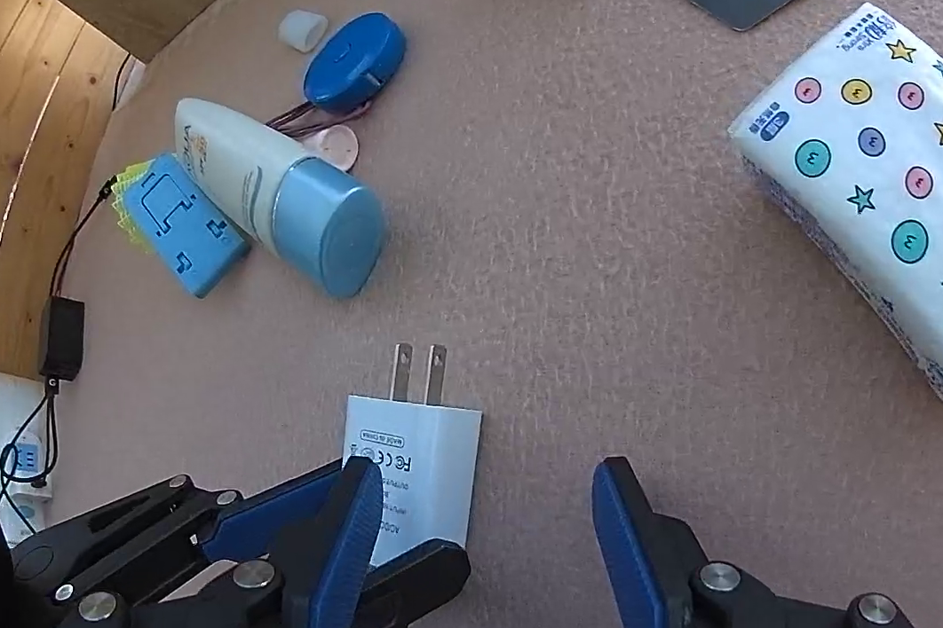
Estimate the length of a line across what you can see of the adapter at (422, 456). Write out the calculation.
Real span ≈ 3.7 cm
Endpoints: (342, 449), (475, 462)
Span in the image = √((475 - 342)² + (462 - 449)²) = 134 px
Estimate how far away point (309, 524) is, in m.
0.09
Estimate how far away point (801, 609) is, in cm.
7.0
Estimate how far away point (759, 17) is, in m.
0.12
